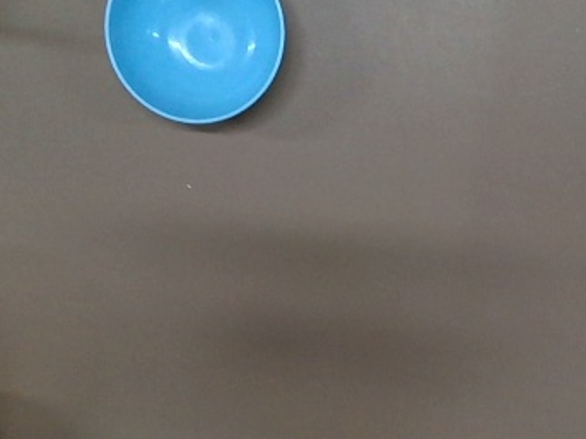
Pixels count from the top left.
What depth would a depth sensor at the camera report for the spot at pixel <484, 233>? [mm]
About 559 mm.
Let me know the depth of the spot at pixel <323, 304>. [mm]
About 587 mm.
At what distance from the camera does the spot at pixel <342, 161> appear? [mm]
About 562 mm.
